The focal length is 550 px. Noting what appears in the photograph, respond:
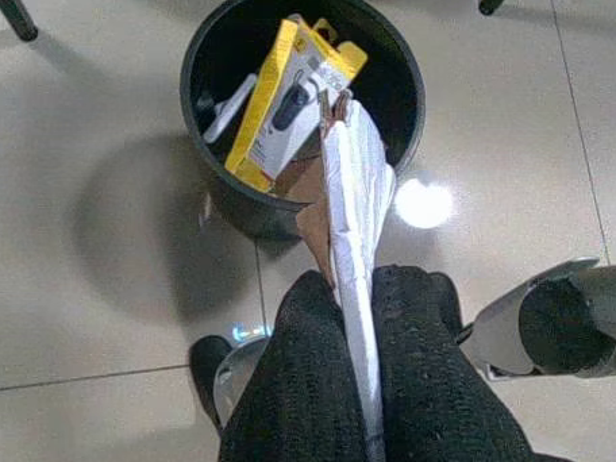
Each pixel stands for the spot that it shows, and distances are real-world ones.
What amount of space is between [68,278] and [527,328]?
0.572m

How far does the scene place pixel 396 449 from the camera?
6.1 cm

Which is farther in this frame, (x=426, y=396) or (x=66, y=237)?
(x=66, y=237)

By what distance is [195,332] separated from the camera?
74.2 centimetres

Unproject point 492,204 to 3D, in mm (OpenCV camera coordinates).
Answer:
(292, -41, 877)

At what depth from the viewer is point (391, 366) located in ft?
0.222

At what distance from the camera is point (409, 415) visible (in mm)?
61

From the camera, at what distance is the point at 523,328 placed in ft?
1.584

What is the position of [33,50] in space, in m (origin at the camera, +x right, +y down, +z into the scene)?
(-0.391, -0.256, 0.784)

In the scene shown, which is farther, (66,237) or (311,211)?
(66,237)

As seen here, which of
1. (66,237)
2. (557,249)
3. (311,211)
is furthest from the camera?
(557,249)

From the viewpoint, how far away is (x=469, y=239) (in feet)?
2.810

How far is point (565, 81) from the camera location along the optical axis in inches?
37.57

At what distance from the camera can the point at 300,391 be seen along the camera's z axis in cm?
6.5

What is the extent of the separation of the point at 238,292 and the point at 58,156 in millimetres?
313

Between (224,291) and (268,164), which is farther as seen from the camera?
(224,291)

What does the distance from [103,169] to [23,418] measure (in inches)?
13.53

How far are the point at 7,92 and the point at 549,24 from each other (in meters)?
0.878

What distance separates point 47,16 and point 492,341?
2.443 ft

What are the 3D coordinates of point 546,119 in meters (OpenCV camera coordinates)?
(0.398, -0.185, 0.930)

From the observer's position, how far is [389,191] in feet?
0.321

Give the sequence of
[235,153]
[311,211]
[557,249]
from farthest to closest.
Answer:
1. [557,249]
2. [235,153]
3. [311,211]

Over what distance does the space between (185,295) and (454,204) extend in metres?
0.432
